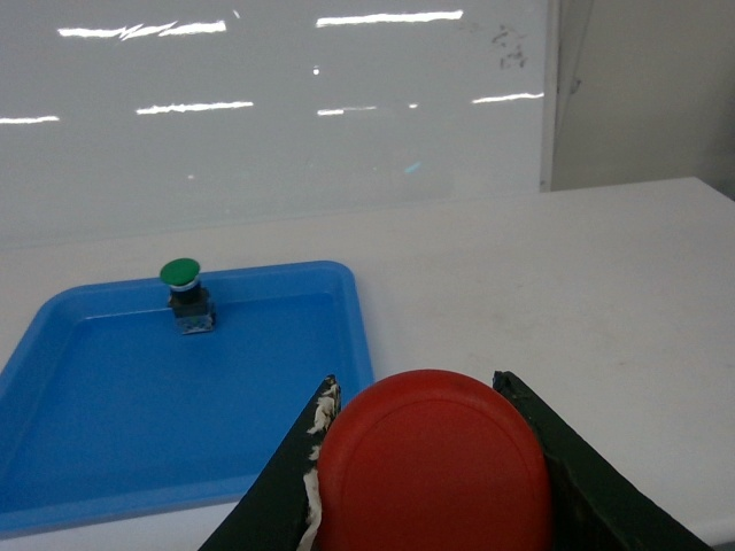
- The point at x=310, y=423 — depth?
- 8.0 cm
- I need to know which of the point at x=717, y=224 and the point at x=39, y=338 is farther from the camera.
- the point at x=717, y=224
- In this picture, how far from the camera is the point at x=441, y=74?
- 63.7 cm
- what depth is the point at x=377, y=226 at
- 64.3 cm
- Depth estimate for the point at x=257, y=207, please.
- 66.3 cm
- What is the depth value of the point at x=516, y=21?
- 63.2 cm
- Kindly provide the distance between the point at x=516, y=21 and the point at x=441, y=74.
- 12.5 cm
